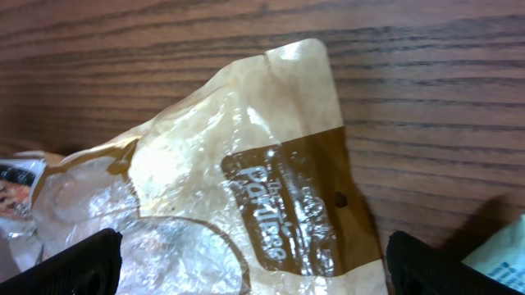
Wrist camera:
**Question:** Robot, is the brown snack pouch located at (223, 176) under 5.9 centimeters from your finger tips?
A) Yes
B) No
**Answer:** A) Yes

